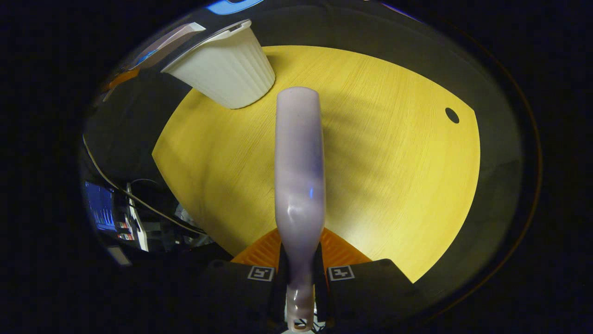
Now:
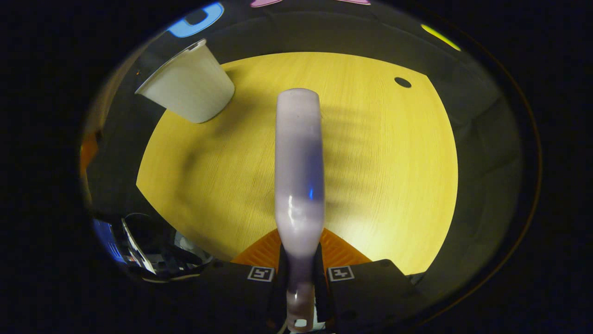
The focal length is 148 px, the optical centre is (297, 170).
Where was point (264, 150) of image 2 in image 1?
hidden
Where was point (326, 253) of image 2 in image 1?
on the gripper
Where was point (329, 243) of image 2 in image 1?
on the gripper
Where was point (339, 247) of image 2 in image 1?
on the gripper
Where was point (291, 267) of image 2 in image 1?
on the gripper
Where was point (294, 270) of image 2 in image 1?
on the gripper
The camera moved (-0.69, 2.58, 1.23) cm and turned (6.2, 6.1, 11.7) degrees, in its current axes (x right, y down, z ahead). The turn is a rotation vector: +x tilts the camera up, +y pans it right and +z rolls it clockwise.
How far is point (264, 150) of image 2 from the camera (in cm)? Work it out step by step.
In image 1: hidden, so can't triangulate
Depth ≈ 18.0 cm
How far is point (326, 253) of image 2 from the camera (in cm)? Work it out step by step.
In image 1: it moves with the camera, so can't triangulate
Depth ≈ 8.5 cm
